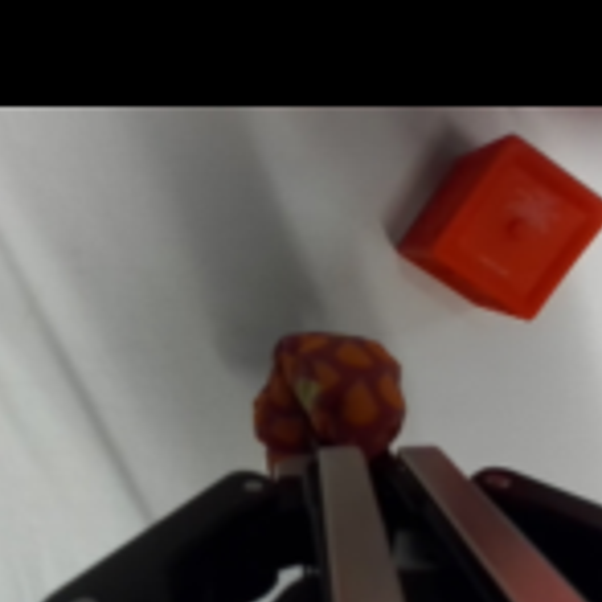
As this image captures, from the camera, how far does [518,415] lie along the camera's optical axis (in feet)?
0.94

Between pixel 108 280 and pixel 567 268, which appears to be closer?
pixel 567 268

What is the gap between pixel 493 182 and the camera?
22.5 cm

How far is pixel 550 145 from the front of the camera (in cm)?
27.3

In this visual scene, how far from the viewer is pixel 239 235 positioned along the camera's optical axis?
259 mm

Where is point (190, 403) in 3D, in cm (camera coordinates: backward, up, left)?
(-26.5, -5.6, 6.1)

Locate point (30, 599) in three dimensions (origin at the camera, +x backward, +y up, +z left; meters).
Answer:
(-0.264, -0.182, 0.164)

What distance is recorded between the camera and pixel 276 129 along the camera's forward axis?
25.6 centimetres

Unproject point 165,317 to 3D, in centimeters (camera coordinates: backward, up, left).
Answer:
(-25.9, -0.8, 7.2)

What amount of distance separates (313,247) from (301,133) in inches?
2.17

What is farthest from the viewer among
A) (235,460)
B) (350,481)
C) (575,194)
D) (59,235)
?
(235,460)

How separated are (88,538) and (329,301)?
0.20 metres

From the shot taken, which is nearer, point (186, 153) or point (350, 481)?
point (350, 481)

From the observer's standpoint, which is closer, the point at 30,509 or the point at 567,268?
the point at 567,268

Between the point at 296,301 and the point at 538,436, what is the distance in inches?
6.26

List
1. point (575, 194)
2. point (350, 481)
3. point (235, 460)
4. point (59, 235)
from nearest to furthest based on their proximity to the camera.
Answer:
point (350, 481)
point (575, 194)
point (59, 235)
point (235, 460)

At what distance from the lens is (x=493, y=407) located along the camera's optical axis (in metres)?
0.29

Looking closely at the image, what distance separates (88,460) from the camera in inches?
10.29

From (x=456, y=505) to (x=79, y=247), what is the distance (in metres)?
0.22

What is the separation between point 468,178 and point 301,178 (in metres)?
0.08

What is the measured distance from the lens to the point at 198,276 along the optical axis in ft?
0.85

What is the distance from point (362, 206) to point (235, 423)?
13.3 centimetres

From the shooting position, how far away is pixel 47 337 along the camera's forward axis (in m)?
0.25
